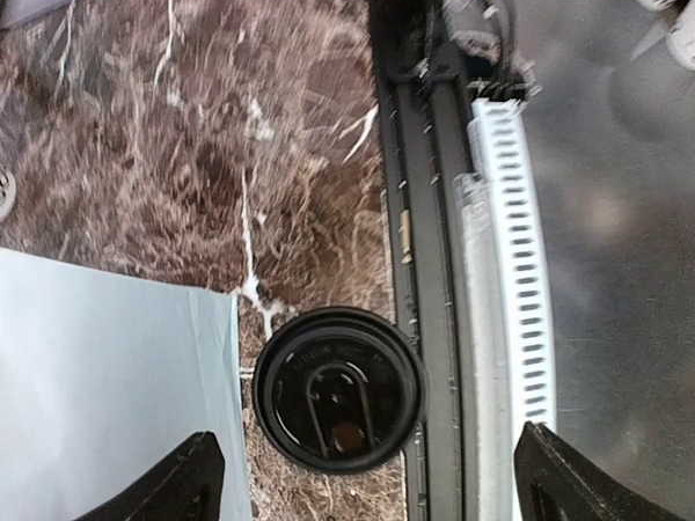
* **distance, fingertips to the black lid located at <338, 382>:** 8.8 centimetres
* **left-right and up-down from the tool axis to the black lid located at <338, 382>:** 1.3 centimetres to the left / 4.5 centimetres down
